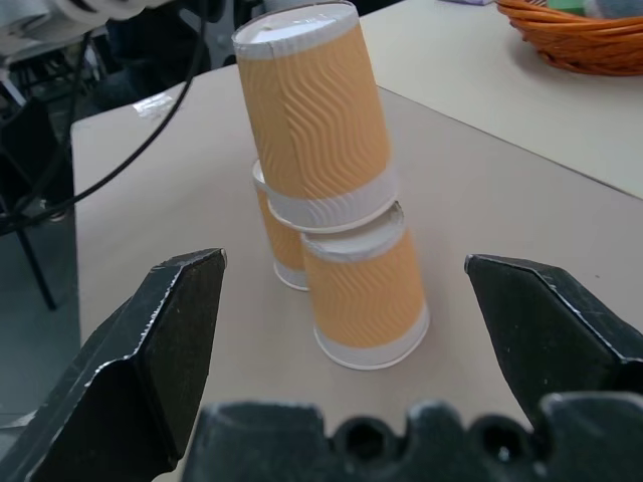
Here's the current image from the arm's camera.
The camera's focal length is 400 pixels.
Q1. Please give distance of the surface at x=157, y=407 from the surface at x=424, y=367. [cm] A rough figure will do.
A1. 18 centimeters.

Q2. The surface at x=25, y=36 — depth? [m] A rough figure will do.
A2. 0.29 meters.

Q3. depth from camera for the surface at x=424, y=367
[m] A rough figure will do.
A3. 0.22 meters.

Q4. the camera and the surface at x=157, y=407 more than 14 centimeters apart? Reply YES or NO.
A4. NO.

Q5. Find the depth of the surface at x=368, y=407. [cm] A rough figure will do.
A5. 21 centimeters.

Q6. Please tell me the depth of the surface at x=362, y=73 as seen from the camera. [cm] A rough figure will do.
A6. 15 centimeters.

